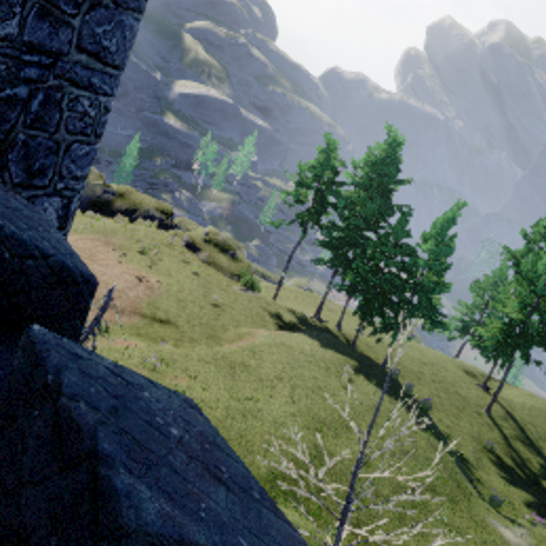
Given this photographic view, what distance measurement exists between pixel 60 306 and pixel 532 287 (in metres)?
39.7

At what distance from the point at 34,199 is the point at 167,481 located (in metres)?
7.09

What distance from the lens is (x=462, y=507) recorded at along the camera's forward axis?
28604mm

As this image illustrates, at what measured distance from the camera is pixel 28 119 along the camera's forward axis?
330 inches

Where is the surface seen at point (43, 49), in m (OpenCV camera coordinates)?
(-2.85, -2.80, 8.01)

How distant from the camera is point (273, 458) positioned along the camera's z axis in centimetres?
2527

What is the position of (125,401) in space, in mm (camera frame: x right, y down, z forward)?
(-704, 581, 3338)

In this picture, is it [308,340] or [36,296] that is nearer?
[36,296]

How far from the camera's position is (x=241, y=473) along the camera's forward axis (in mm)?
3704

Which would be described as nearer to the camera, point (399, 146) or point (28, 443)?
point (28, 443)

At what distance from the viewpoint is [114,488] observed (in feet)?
8.55

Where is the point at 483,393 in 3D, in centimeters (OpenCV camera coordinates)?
(1395, 752, 4643)

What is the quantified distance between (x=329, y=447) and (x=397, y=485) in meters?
2.90

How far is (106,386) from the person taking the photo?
3.32 metres

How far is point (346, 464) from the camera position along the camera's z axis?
2709cm

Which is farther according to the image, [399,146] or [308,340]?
[399,146]

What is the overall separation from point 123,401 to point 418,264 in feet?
117

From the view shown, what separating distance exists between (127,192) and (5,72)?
1957 inches

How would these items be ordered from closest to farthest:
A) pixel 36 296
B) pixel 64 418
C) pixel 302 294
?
pixel 64 418 < pixel 36 296 < pixel 302 294

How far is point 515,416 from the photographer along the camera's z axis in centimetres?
4468

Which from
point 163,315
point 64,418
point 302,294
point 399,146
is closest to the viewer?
point 64,418

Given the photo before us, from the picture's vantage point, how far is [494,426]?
4229cm

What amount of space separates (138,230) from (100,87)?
41.4 m
